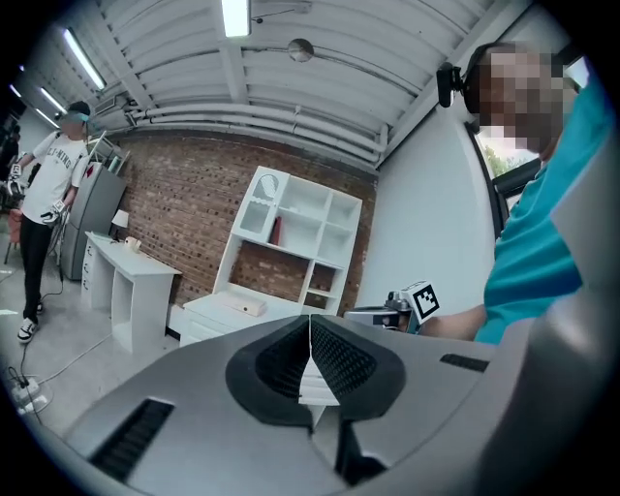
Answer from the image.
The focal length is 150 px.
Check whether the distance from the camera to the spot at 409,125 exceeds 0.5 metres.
yep
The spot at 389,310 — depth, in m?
0.25 metres
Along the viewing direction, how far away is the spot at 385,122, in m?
1.26 metres
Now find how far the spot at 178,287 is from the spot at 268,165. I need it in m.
1.66 metres
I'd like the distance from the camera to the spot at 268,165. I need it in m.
1.51 metres
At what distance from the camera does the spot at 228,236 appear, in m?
1.35 metres
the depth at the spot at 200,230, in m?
1.31 metres
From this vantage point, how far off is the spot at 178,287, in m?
1.20 metres
